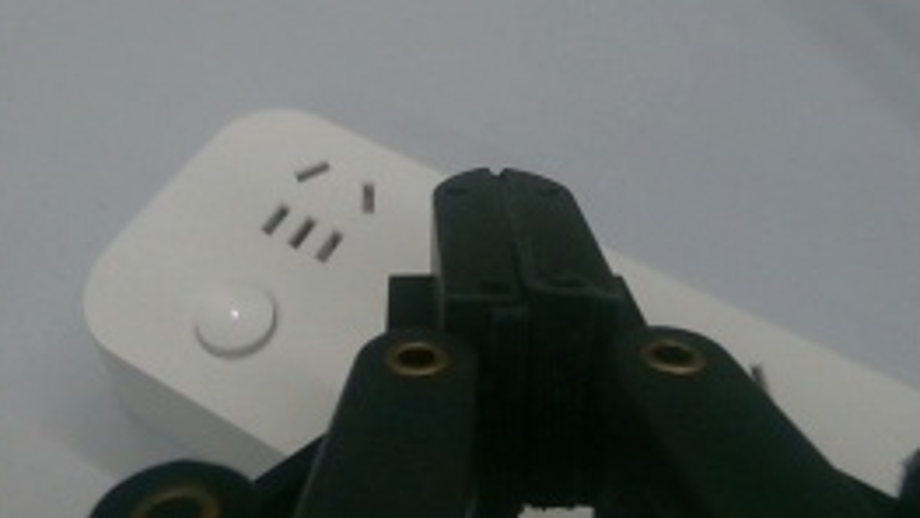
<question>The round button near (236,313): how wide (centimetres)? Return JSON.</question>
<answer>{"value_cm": 1.5}</answer>
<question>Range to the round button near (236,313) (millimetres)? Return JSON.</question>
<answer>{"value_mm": 140}</answer>
